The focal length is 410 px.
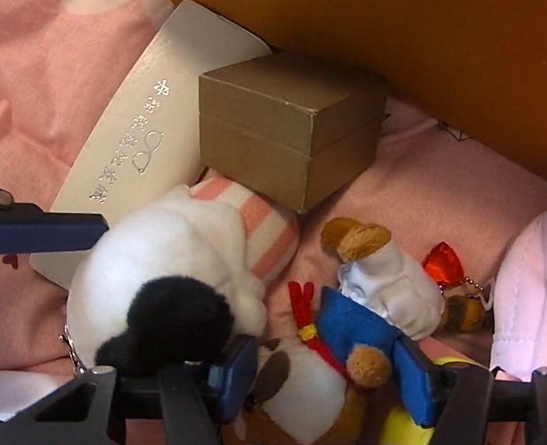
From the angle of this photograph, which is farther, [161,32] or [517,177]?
[161,32]

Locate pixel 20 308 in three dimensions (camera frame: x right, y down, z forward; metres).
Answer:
(-0.125, 0.040, 0.174)

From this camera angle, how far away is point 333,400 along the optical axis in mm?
145

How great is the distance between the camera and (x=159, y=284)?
0.136 metres

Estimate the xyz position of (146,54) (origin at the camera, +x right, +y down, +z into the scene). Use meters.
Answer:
(-0.067, -0.086, 0.195)

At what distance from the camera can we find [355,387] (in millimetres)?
149

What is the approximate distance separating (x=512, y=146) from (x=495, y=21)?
80 millimetres

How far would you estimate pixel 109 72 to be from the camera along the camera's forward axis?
0.202 m

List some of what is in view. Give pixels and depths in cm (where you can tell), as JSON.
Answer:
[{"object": "white glasses case", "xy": [132, 121]}, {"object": "black ear", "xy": [180, 317]}, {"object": "gold-brown small box", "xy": [288, 126], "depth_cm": 14.6}]

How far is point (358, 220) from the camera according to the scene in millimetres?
181

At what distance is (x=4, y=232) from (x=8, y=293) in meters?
0.063

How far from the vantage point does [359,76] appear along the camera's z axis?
6.58 inches

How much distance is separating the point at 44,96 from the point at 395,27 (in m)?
0.183

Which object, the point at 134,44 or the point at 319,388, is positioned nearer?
the point at 319,388

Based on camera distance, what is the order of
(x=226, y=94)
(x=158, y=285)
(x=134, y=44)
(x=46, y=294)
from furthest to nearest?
(x=134, y=44) > (x=46, y=294) > (x=226, y=94) > (x=158, y=285)

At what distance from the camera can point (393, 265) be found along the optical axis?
148 mm

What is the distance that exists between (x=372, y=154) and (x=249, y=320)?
9.2cm

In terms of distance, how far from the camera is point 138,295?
5.27 inches
